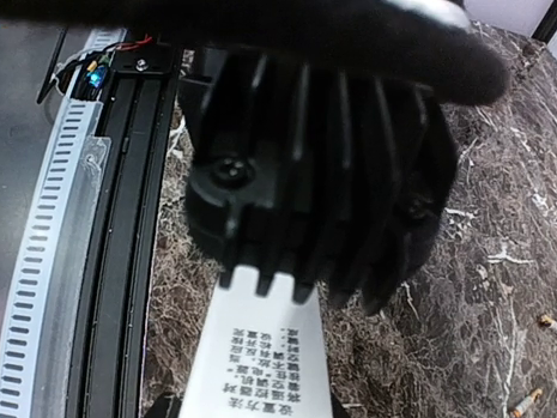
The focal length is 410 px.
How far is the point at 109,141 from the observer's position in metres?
0.39

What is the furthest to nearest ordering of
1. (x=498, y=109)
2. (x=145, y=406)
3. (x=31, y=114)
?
(x=498, y=109), (x=31, y=114), (x=145, y=406)

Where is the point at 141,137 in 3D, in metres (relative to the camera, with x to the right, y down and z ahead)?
(-0.141, -0.075, 0.405)

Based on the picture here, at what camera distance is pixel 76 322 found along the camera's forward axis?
0.30 metres

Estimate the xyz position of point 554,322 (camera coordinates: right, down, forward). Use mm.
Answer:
(302, 123, 369)

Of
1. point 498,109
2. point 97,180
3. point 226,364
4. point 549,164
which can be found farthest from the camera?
point 498,109

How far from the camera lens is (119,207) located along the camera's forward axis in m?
0.36

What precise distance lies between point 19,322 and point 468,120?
0.56 m

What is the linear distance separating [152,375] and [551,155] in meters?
0.58

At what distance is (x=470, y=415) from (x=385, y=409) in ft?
0.29

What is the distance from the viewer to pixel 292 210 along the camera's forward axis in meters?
0.05

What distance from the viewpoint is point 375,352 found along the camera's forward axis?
33.7cm

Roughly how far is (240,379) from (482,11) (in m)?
0.87

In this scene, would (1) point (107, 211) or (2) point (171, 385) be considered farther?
(1) point (107, 211)

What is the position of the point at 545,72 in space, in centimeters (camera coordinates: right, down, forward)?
(50.1, -24.8, 62.7)

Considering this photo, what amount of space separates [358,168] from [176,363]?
30.1 centimetres

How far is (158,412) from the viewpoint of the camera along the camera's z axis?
7.8cm

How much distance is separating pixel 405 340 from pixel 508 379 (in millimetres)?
124

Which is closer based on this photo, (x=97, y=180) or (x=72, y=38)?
(x=97, y=180)

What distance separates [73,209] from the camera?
0.35 meters

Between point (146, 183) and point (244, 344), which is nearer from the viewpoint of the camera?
point (244, 344)

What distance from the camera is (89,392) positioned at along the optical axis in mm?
284

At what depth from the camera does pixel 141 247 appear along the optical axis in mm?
348
